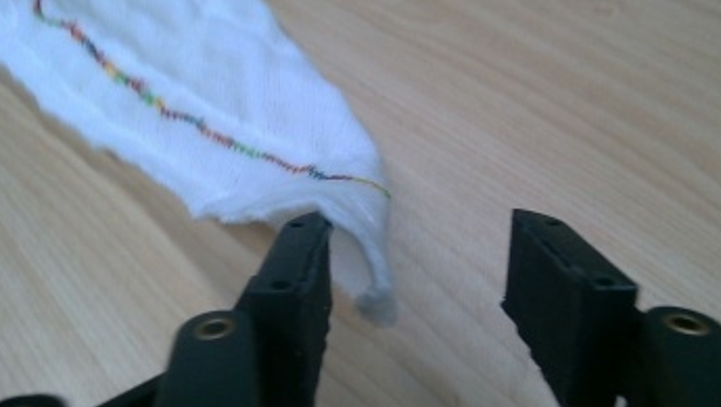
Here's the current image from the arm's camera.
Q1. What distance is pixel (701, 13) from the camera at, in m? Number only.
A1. 0.222

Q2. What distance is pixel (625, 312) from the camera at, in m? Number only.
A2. 0.068

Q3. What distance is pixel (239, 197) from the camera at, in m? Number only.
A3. 0.167

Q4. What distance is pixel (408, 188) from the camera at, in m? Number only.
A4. 0.171

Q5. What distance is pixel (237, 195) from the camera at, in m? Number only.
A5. 0.167

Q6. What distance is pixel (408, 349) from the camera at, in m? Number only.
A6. 0.139

